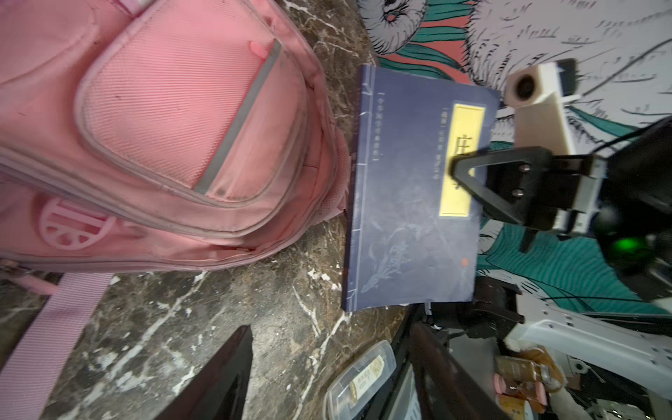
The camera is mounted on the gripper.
[INFO] range to the surface at (542,81): 8 inches
[INFO] nearest pick (the surface at (529,177), the surface at (70,173)): The surface at (70,173)
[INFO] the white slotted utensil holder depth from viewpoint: Not in frame
